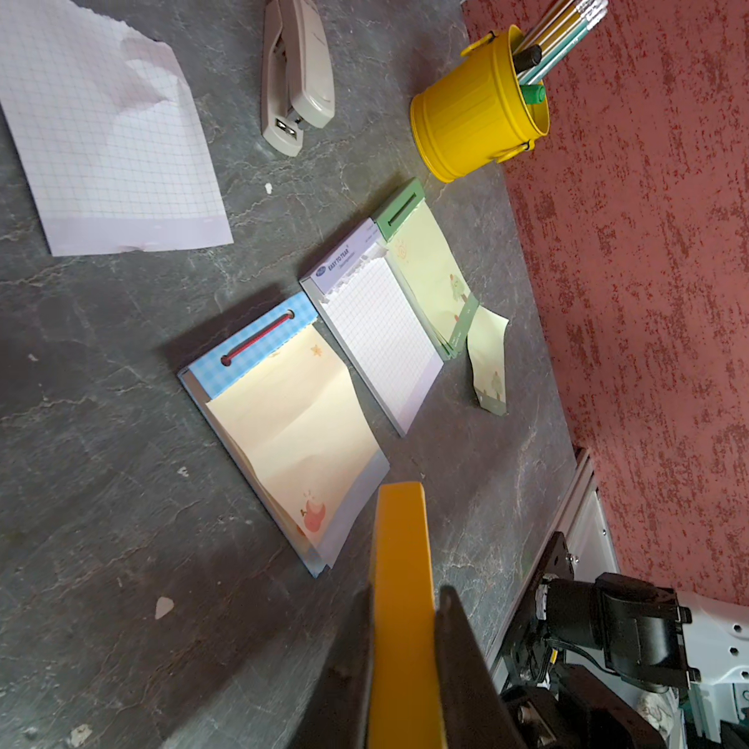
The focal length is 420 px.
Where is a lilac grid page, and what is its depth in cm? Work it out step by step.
Location: (93, 92)
Endpoints: (17, 149), (189, 88)
Apparent span = √((189 − 17)² + (149 − 88)²) = 182 px
True span ≈ 9.2 cm
Distance = focal length × true span ÷ apparent span = 420 × 9.2 ÷ 182 = 21.2 cm
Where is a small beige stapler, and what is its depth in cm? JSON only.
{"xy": [297, 66], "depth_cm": 27.2}
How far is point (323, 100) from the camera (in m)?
0.278
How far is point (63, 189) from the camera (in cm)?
19.3
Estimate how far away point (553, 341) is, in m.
0.726
